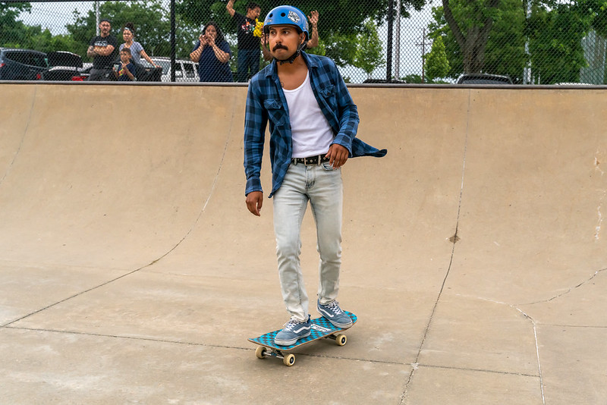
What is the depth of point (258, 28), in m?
8.391
